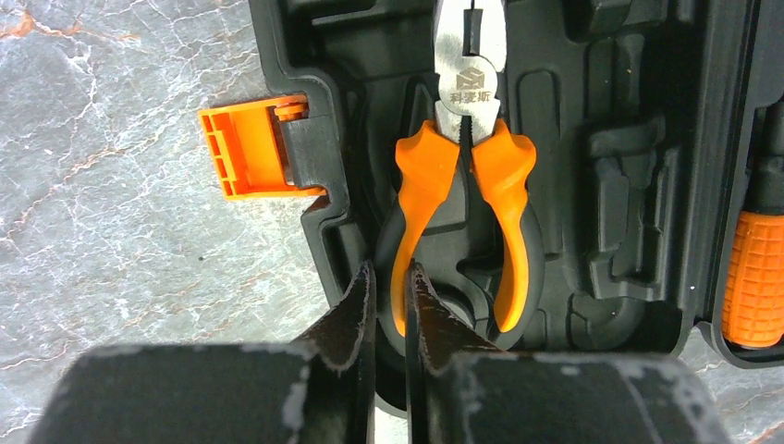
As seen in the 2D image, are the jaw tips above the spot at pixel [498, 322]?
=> Yep.
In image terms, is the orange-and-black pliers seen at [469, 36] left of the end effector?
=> Nope.
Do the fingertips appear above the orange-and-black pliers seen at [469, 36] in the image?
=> Nope.
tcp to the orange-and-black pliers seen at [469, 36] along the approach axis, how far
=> Something like 1.7 cm.
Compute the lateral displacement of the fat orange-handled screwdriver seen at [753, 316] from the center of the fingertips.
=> 15.1 cm to the right to line up with the fat orange-handled screwdriver seen at [753, 316].
